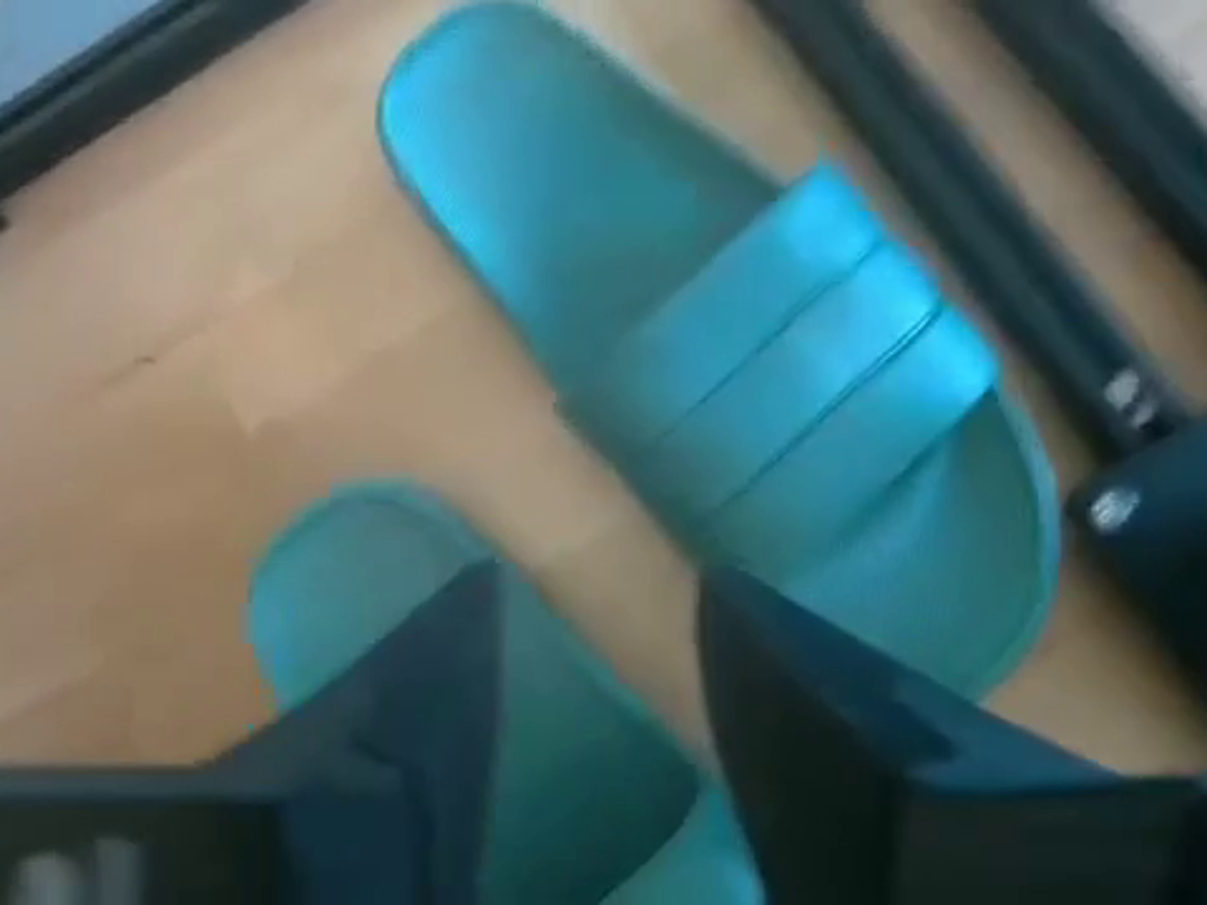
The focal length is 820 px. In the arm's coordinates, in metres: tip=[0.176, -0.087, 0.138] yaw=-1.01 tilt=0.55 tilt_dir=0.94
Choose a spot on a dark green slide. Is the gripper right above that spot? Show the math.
Dark green slide: at (773, 373)
Going straight down, the gripper lands at: (672, 578)
Offset right in the image: about 0.029 m
Offset up in the image: about 0.052 m
Image right, in the arm's axes = (cos(yaw), sin(yaw)) = (cos(-1.01), sin(-1.01)) = (0.532, -0.847)
Image up, in the arm's axes = (-sin(yaw), cos(yaw)) = (0.847, 0.532)
Move = offset right * image right + offset up * image up = 0.029 * (0.532, -0.847) + 0.052 * (0.847, 0.532) = (0.059, 0.003) m
New position = tip + move = (0.176, -0.087) + (0.059, 0.003) = (0.235, -0.084) m
Distance to move = sqrt(0.059^2 + 0.003^2) = 0.059 m
Lined up (within 0.02 m)? 0.059 >= 0.02, so no
